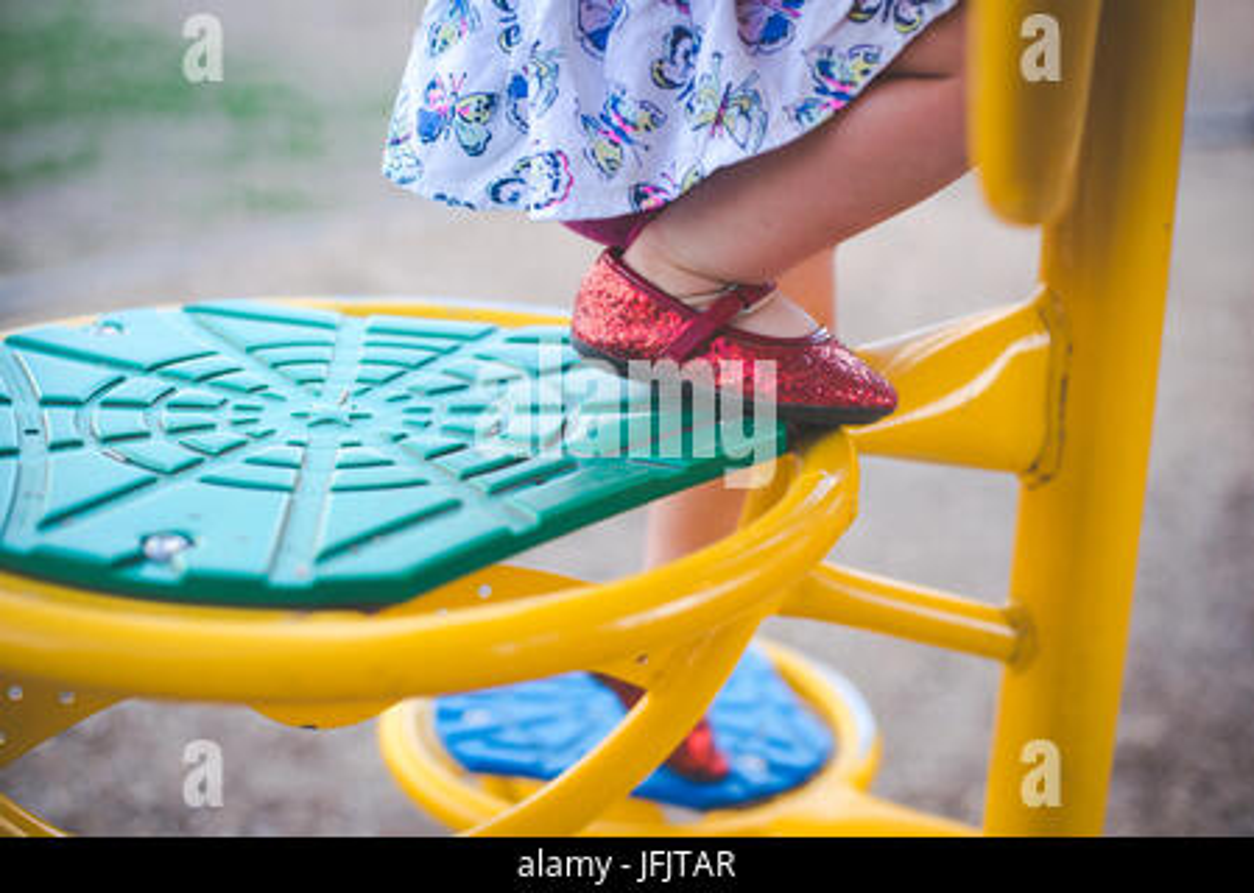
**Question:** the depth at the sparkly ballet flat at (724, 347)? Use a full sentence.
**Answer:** The sparkly ballet flat at (724, 347) has a depth from the camera of 80.0 cm.

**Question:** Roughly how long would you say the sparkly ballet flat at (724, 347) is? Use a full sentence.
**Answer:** The estimate for the length of the sparkly ballet flat at (724, 347) is 14.5 cm.

